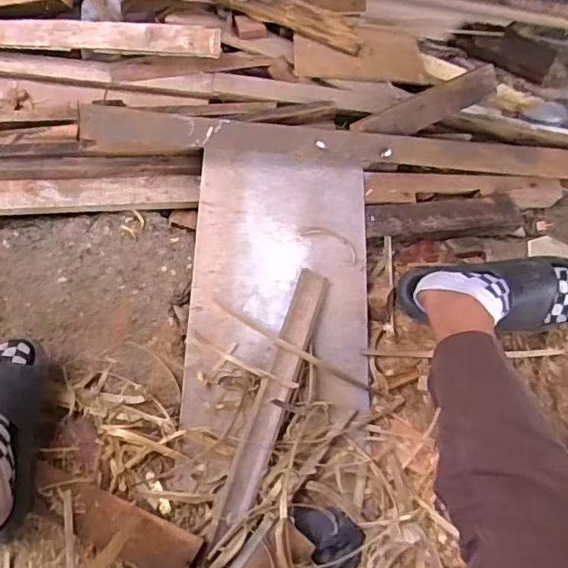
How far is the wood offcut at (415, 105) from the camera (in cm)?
98.9
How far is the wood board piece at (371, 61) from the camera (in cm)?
112.9
